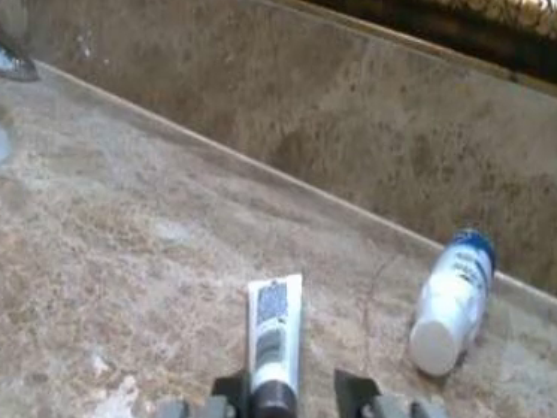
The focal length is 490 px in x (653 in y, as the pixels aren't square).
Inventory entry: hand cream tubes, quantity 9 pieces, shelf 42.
**Question:** Depth of pixel (3, 124) from the viewer in mm?
**Answer:** 439

**Question:** Tell me how far into the scene pixel (451, 306) sits, measured from the camera. (in mm)
**Answer:** 285

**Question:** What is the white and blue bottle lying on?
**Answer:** The bottle is lying on a brown, stone-patterned counter.

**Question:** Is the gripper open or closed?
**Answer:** It is open.

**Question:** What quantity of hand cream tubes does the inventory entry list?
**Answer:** 9 pieces

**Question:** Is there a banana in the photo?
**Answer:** No, there is no banana in the photo.

**Question:** what depth is the blue cap at (475, 239) at
(in mm)
**Answer:** 366

